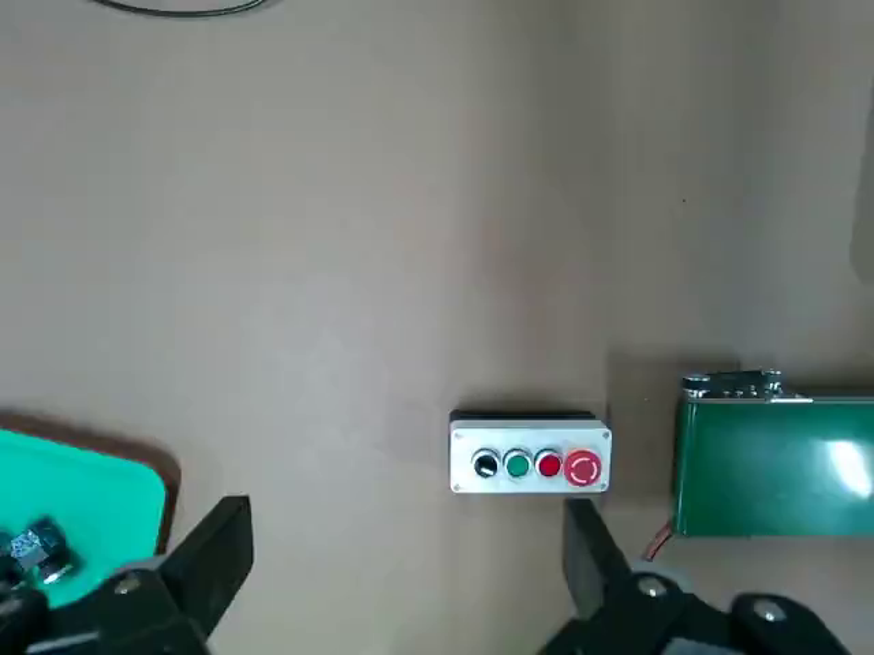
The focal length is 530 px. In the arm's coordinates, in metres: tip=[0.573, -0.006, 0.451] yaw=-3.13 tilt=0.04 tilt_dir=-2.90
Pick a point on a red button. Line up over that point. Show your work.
Red button: at (583, 464)
Where the gripper would land: (424, 332)
Gap right in the picture ≈ 0.164 m
Gap up in the picture ≈ -0.129 m
Picture right, in the arm's axes = (cos(yaw), sin(yaw)) = (cos(-3.13), sin(-3.13)) = (-1.000, -0.012)
Picture up, in the arm's axes = (-sin(yaw), cos(yaw)) = (0.012, -1.000)
Move = gap right · picture right + gap up · picture up = 0.164 · (-1.000, -0.012) + (-0.129) · (0.012, -1.000) = (-0.166, 0.127) m
Target = tip + move = (0.573, -0.006) + (-0.166, 0.127) = (0.407, 0.121) m
Distance to move = √((-0.166)² + 0.127²) = 0.209 m
Lined up before moving (within 0.02 m)? 0.209 ≥ 0.02, so no
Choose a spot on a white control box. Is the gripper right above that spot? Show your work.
White control box: at (499, 456)
Where the gripper would land: (424, 332)
Gap right in the picture ≈ 0.078 m
Gap up in the picture ≈ -0.124 m
Picture right, in the arm's axes = (cos(yaw), sin(yaw)) = (cos(-3.13), sin(-3.13)) = (-1.000, -0.012)
Picture up, in the arm's axes = (-sin(yaw), cos(yaw)) = (0.012, -1.000)
Move = gap right · picture right + gap up · picture up = 0.078 · (-1.000, -0.012) + (-0.124) · (0.012, -1.000) = (-0.079, 0.123) m
Target = tip + move = (0.573, -0.006) + (-0.079, 0.123) = (0.494, 0.117) m
Distance to move = √((-0.079)² + 0.123²) = 0.146 m
Lined up (within 0.02 m)? 0.146 ≥ 0.02, so no
